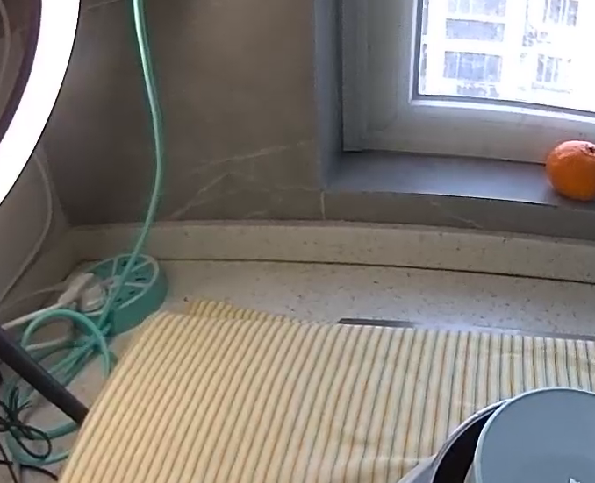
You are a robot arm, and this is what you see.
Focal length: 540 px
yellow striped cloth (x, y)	x=281, y=423
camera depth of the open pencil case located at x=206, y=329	not in this picture
